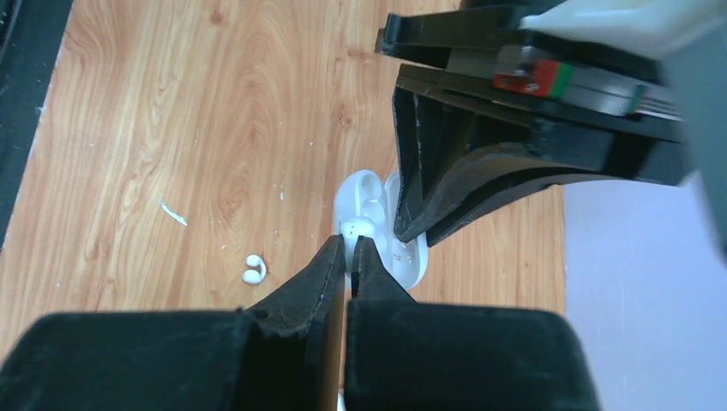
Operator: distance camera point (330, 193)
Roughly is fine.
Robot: 17 inches
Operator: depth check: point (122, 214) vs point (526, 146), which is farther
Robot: point (122, 214)
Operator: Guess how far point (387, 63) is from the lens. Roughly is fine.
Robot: 19 inches
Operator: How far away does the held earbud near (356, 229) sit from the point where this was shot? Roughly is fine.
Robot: 6 inches
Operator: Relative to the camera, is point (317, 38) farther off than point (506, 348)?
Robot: yes
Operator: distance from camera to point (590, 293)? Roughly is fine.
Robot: 23 inches
